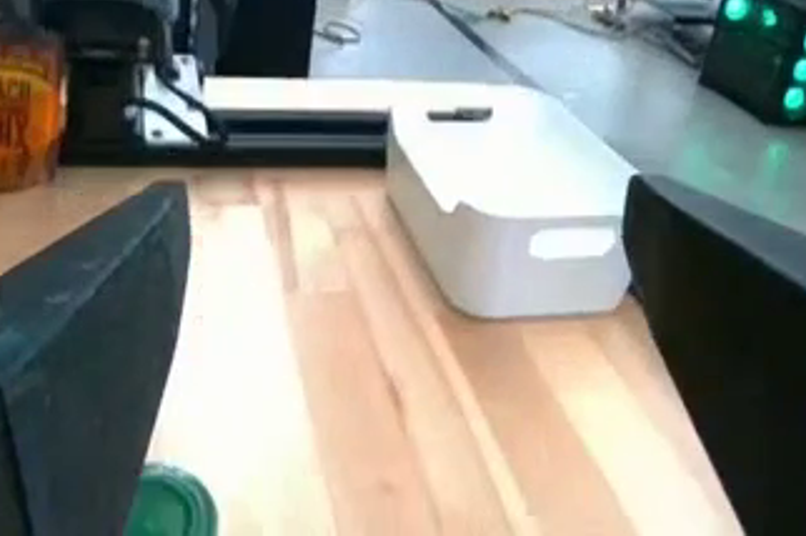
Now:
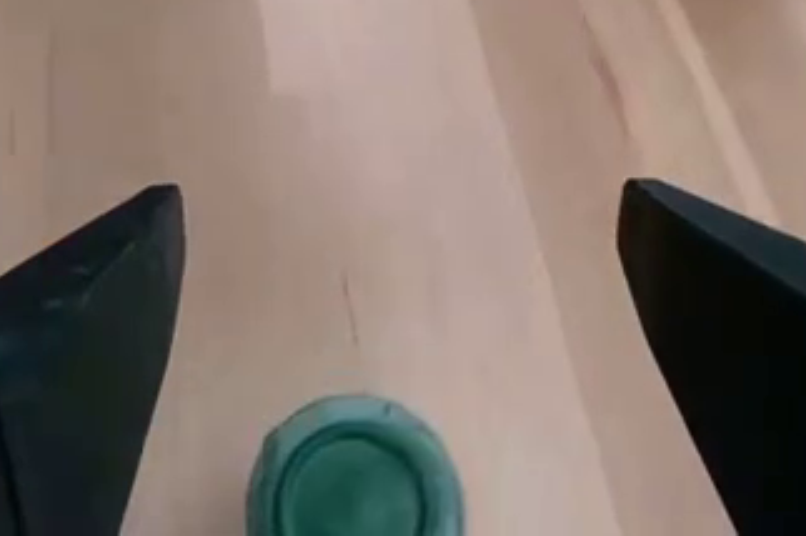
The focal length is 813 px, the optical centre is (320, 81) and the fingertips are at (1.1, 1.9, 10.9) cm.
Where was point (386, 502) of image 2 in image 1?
[164, 522]
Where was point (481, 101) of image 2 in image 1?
[294, 407]
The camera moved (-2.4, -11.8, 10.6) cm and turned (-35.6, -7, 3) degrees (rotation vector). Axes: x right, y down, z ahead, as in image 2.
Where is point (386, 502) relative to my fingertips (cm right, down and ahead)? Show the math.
Match in image 1: (164, 522)
Lens distortion: small
Corrected for the turn = (164, 522) rotated by (35.6, 7, -3) degrees = (288, -19)
Parallax in y = -19 - 502 = -521 px
Pixels from centre = -19 - 81 = -100 px
Depth = (focal length × move down - pixels from centre × move ahead) / parallax = (813 × (-11.8) - (-100) × 10.6) / (-521) = (-9593.4 - (-1060)) / (-521) = -8533.4 / (-521) = 16.4 cm
Right of the camera = (x - centre x) × depth / focal length = (386 - 320) × 16.4 / 813 = 1.3 cm
Down from the camera = (y - centre y) × depth / focal length = (502 - 81) × 16.4 / 813 = 8.5 cm
From the fingertips = (right, down, depth) - fingertips = (1.3, 8.5, 16.4) - (1.1, 1.9, 10.9) = (0.2, 6.6, 5.5) cm
Is that point where the fingertips would close? no
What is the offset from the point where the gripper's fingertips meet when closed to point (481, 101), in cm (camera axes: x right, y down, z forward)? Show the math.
Match in image 1: (294, 407)
Lens distortion: small
Corrected for the turn = (294, 407) rotated by (35.6, 7, -3) degrees = (399, -120)
Parallax in y = -120 - 101 = -221 px
Pixels from centre = -120 - 81 = -201 px
Depth = (focal length × move down - pixels from centre × move ahead) / parallax = (813 × (-11.8) - (-201) × 10.6) / (-221) = (-9593.4 - (-2130.6)) / (-221) = -7462.8 / (-221) = 33.8 cm
Right of the camera = (x - centre x) × depth / focal length = (481 - 320) × 33.8 / 813 = 6.7 cm
Down from the camera = (y - centre y) × depth / focal length = (101 - 81) × 33.8 / 813 = 0.8 cm
From the fingertips = (right, down, depth) - fingertips = (6.7, 0.8, 33.8) - (1.1, 1.9, 10.9) = (5.6, -1.1, 22.9) cm
Is that point where the fingertips would close? no
